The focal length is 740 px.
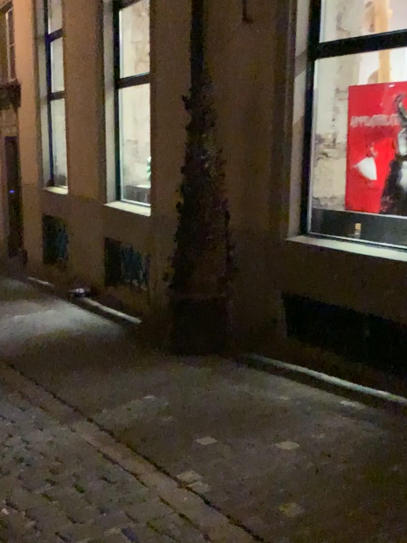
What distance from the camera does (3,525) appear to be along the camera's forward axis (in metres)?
2.95

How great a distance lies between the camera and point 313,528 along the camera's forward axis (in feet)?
9.62

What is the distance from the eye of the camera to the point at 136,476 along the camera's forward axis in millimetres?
3518

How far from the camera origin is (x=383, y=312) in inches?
192

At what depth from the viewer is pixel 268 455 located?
3.69 m

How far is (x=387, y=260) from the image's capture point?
480 cm

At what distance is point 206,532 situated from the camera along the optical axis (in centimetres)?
294

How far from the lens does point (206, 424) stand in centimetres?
417
